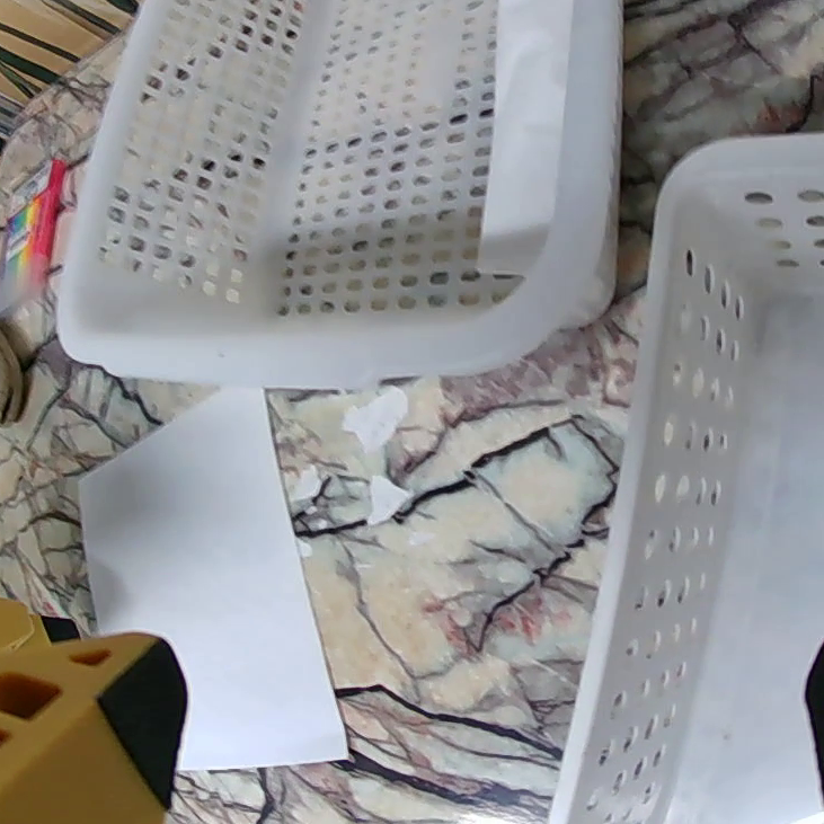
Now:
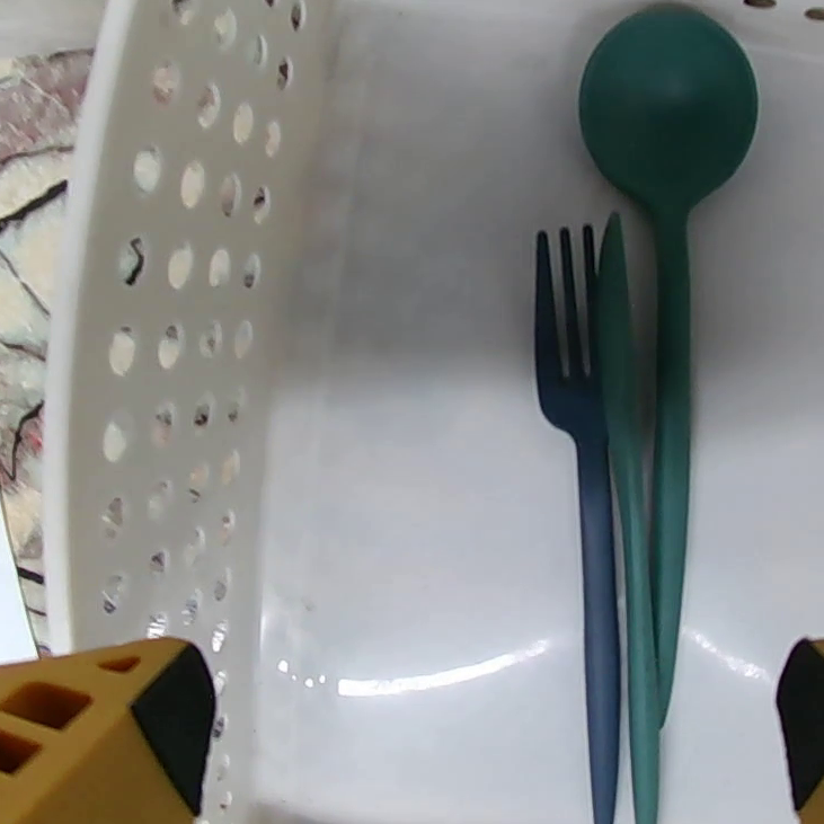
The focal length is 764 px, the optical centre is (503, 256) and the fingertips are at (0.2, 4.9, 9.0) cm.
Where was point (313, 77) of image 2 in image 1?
[749, 350]
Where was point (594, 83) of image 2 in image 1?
out of view
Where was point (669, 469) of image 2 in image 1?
out of view
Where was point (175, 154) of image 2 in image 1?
[680, 418]
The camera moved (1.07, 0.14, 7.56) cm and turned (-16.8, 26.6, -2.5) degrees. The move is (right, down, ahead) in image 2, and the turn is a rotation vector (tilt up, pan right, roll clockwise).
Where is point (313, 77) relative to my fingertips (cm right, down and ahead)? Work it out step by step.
Same point in image 1: (749, 350)
Lens distortion: too large to triangulate
Estimated depth ≈ 17.6 cm
Right of the camera ≈ -4.6 cm
Down from the camera ≈ -4.3 cm
Offset = (right, down, depth) - fingertips = (-4.6, -4.3, 17.6) - (0.2, 4.9, 9.0) = (-4.8, -9.2, 8.6) cm
Would closing now pinch that exact spot? no
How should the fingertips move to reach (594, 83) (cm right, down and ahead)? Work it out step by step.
Same point in image 1: out of view, so can't triangulate
Estimated depth ≈ 16.4 cm
Right of the camera = (x - centre x) · depth / focal length = (594 - 503) · 16.4 / 764 = 2.0 cm
Down from the camera = (y - centre y) · depth / focal length = (83 - 256) · 16.4 / 764 = -3.7 cm
Offset = (right, down, depth) - fingertips = (2.0, -3.7, 16.4) - (0.2, 4.9, 9.0) = (1.8, -8.6, 7.4) cm
Would closing now pinch that exact spot? no
